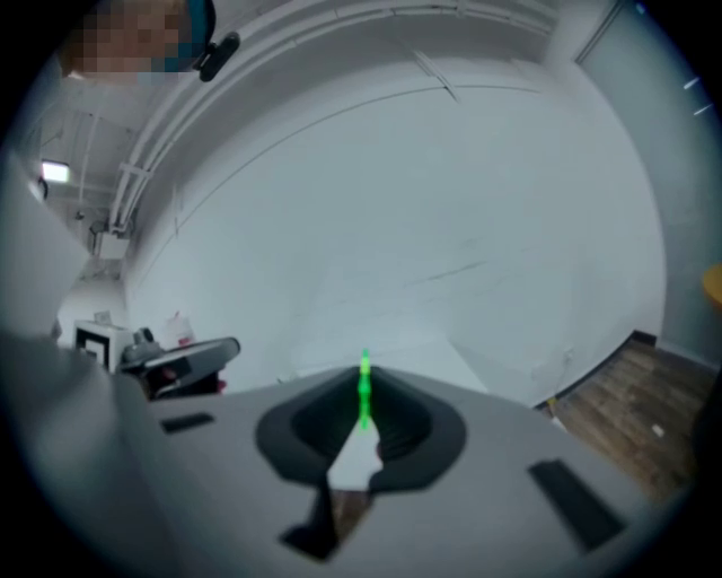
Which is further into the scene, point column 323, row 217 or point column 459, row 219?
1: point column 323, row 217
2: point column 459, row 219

1

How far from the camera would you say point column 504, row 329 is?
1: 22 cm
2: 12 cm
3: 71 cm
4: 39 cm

3

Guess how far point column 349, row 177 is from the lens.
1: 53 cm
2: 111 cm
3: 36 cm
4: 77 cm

4

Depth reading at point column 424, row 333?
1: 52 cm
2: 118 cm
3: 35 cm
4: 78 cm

4

